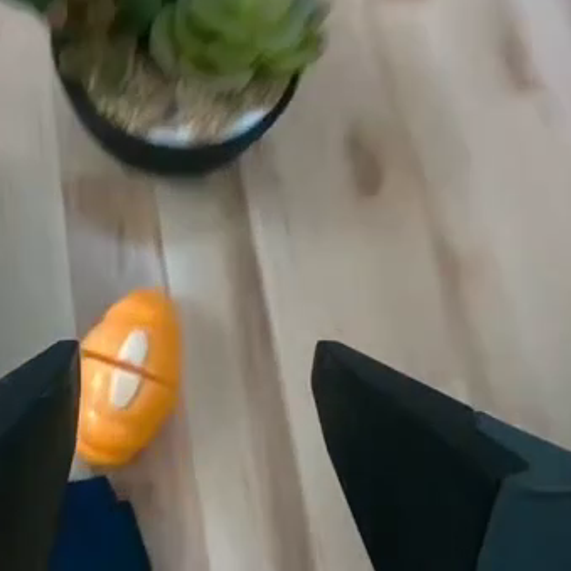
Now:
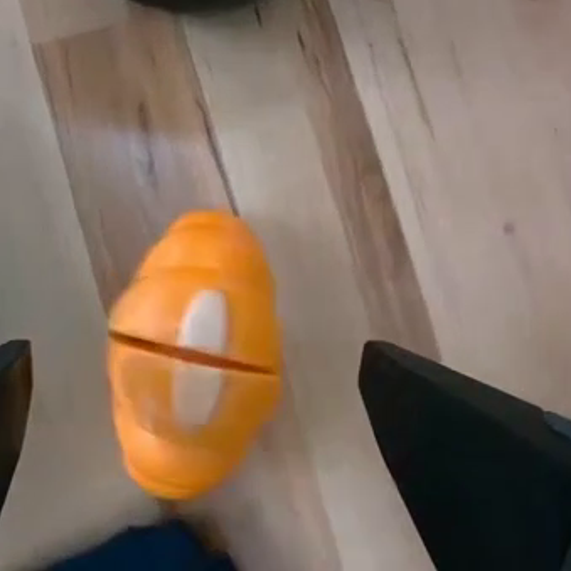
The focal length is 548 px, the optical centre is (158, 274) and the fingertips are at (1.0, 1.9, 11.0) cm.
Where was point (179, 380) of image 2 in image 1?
[115, 378]
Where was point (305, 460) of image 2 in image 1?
[188, 458]
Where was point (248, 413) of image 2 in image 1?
[152, 408]
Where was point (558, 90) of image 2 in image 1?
[372, 253]
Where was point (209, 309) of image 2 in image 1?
[138, 339]
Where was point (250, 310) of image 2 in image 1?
[162, 344]
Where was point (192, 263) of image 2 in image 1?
[134, 314]
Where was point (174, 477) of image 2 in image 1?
[103, 445]
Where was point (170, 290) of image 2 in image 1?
[118, 328]
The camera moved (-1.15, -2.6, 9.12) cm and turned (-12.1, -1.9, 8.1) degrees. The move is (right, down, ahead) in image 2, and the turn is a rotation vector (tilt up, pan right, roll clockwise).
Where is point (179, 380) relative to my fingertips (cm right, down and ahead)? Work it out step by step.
Match in image 1: (115, 378)
Lens distortion: small
Corrected for the turn = (115, 378) rotated by (12.1, 1.9, -8.1) degrees = (141, 265)
Shift in y = 265 − 380 = -115 px
Pixels from centre = 265 − 274 = -9 px
Depth = (focal length × move down − pixels from centre × move ahead) / shift = (548 × (-2.6) − (-9) × 9.12) / (-115) = (-1424.8 − (-82.08)) / (-115) = -1342.72 / (-115) = 11.7 cm
Right of the camera = (x − centre x) × depth / focal length = (179 − 158) × 11.7 / 548 = 0.4 cm
Down from the camera = (y − centre y) × depth / focal length = (380 − 274) × 11.7 / 548 = 2.3 cm
From the fingertips = (right, down, depth) − fingertips = (0.4, 2.3, 11.7) − (1.0, 1.9, 11.0) = (-0.6, 0.4, 0.7) cm
Between the fingers? maybe
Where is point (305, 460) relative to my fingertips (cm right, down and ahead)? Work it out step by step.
Match in image 1: (188, 458)
Lens distortion: small
Corrected for the turn = (188, 458) rotated by (12.1, 1.9, -8.1) degrees = (221, 330)
Shift in y = 330 − 460 = -130 px
Pixels from centre = 330 − 274 = 56 px
Depth = (focal length × move down − pixels from centre × move ahead) / shift = (548 × (-2.6) − 56 × 9.12) / (-130) = (-1424.8 − 510.72) / (-130) = -1935.52 / (-130) = 14.9 cm
Right of the camera = (x − centre x) × depth / focal length = (305 − 158) × 14.9 / 548 = 4.0 cm
Down from the camera = (y − centre y) × depth / focal length = (460 − 274) × 14.9 / 548 = 5.1 cm
From the fingertips = (right, down, depth) − fingertips = (4.0, 5.1, 14.9) − (1.0, 1.9, 11.0) = (3.0, 3.2, 3.9) cm
Between the fingers? no
